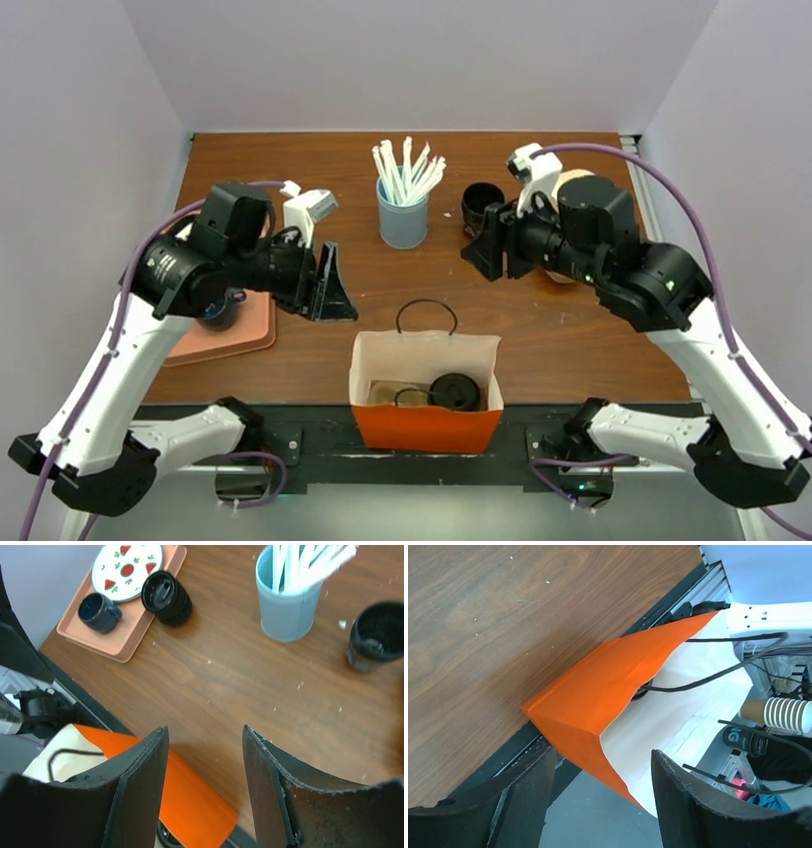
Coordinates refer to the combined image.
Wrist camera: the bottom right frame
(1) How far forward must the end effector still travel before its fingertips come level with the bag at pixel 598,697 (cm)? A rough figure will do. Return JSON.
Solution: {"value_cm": 8}
